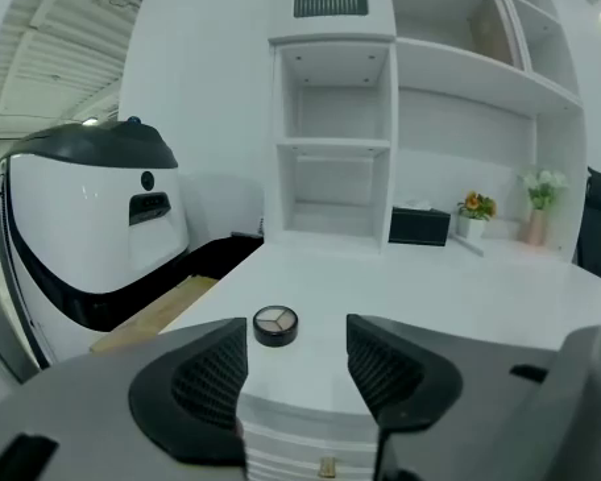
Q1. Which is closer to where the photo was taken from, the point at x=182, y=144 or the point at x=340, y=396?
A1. the point at x=340, y=396

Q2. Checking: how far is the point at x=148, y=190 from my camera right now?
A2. about 445 mm

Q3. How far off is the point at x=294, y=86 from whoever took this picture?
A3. about 491 mm

